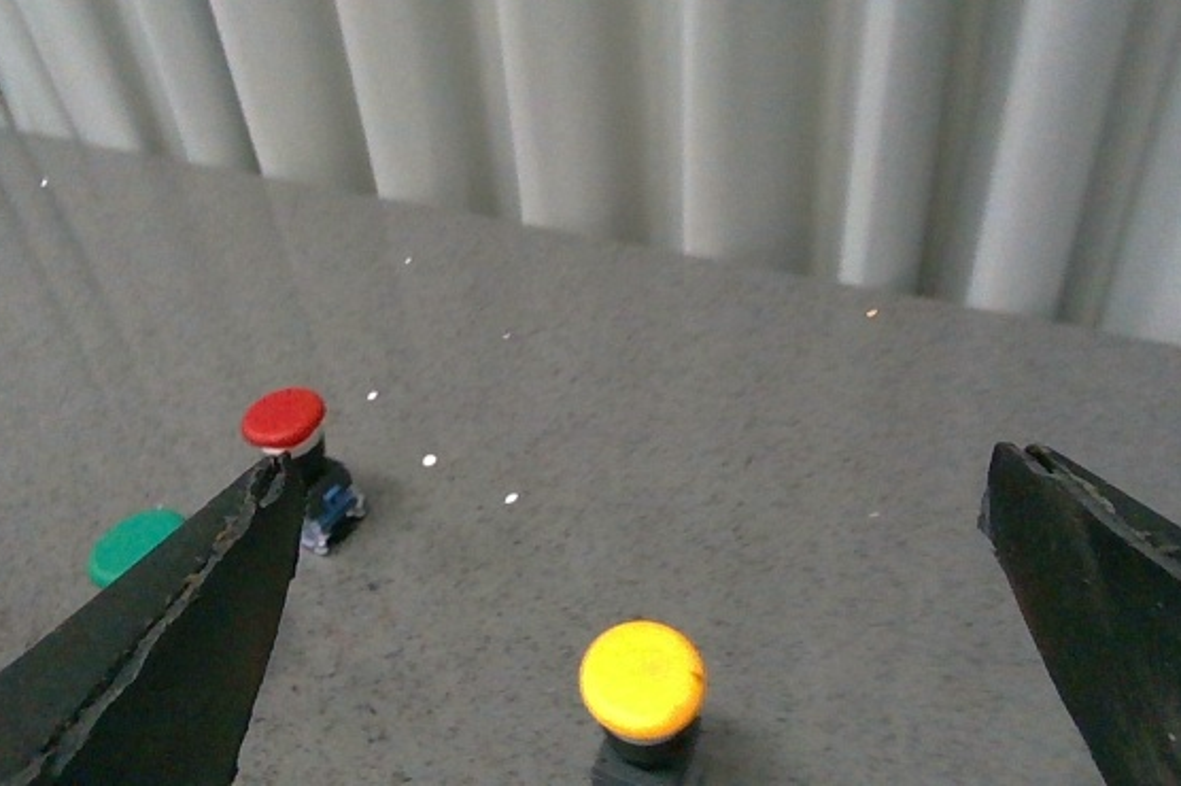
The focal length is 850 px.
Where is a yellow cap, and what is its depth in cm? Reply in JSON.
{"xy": [640, 670], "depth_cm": 25.9}
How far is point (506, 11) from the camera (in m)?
0.599
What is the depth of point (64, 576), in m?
0.420
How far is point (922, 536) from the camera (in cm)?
38.8
